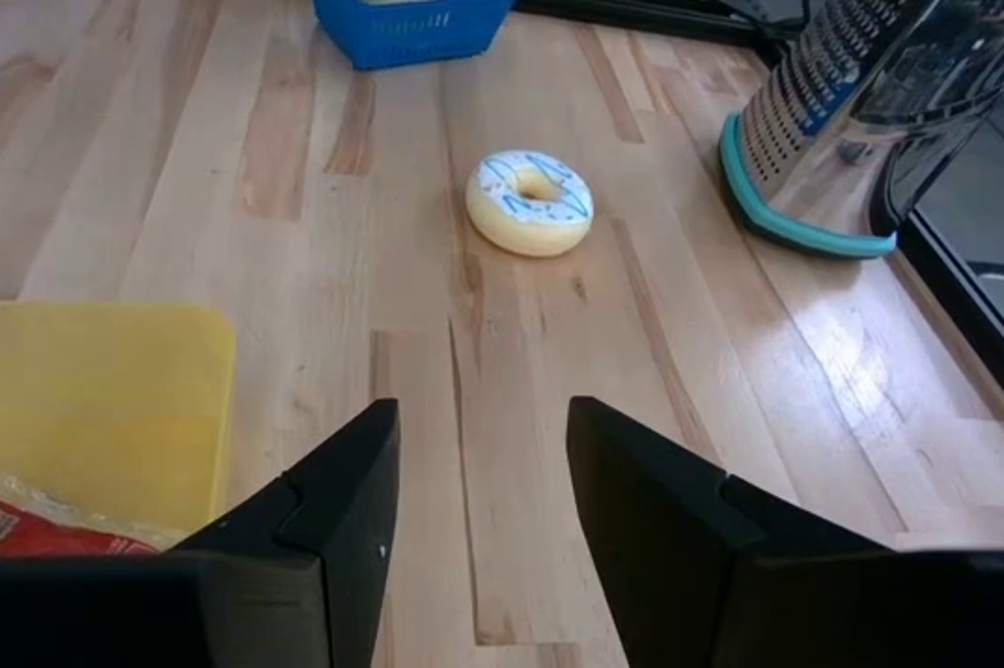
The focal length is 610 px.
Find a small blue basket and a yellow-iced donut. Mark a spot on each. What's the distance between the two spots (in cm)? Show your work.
Small blue basket: at (390, 34), depth ~ 46.6 cm
Yellow-iced donut: at (530, 209), depth ~ 36.6 cm
Offset across the image ~ 18.0 cm
Depth offset = 46.6 - 36.6 = 10.0 cm
Distance = sqrt(offset across the image**2 + depth offset**2) = sqrt(18.0**2 + 10.0**2) = 20.6 cm
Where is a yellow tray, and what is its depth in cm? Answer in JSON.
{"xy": [75, 390], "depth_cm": 26.1}
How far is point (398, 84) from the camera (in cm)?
48.1
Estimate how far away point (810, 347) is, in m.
0.378
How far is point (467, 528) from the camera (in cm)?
27.0
